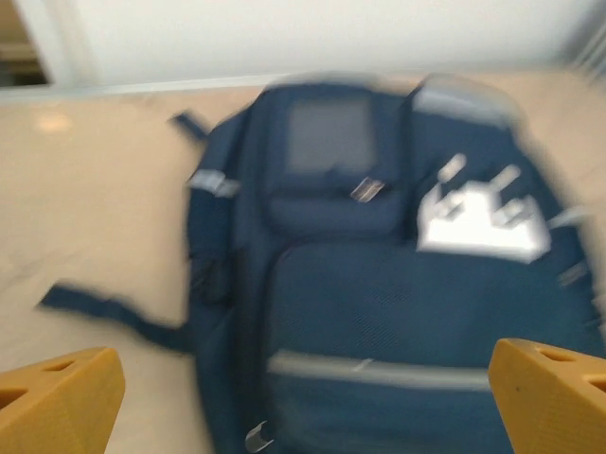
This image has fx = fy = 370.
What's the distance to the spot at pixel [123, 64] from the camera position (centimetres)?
53.3
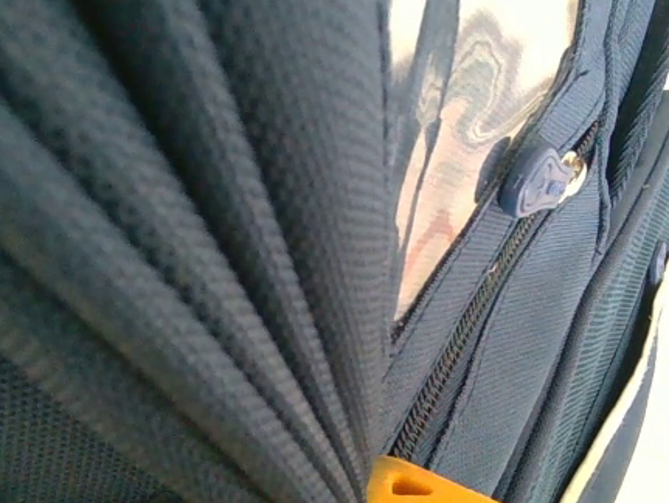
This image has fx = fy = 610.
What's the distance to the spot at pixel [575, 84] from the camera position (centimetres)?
15.2
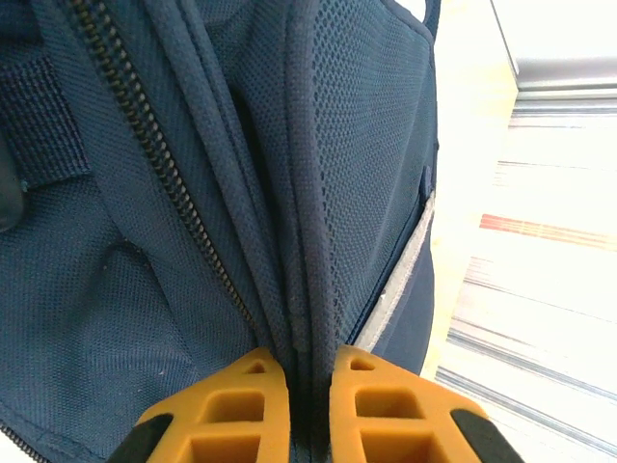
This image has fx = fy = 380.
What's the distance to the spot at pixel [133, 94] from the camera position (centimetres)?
6.3
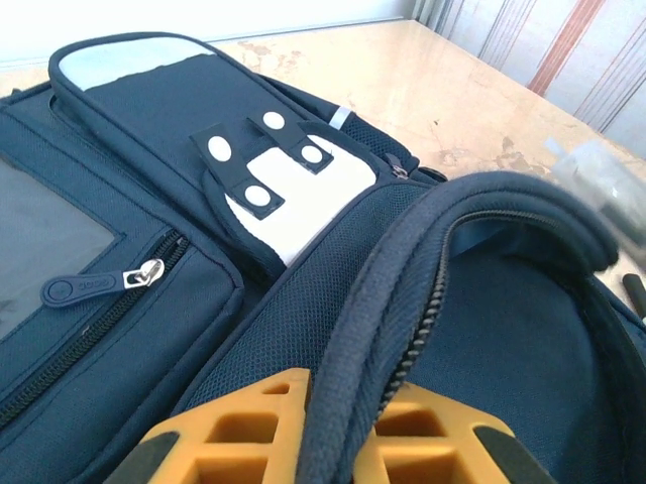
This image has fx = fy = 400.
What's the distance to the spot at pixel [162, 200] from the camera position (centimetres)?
19.1
